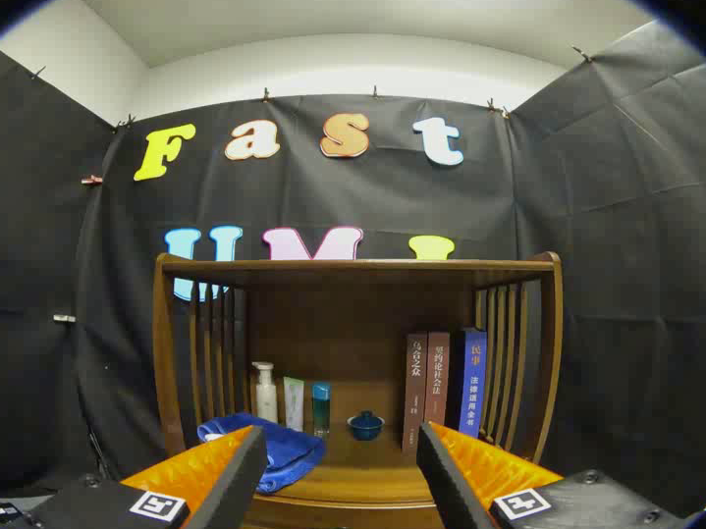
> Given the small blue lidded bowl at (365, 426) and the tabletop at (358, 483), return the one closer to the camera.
the tabletop
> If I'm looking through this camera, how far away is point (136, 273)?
1.066m
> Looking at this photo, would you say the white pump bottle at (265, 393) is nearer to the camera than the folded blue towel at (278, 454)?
no
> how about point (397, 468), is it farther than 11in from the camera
yes
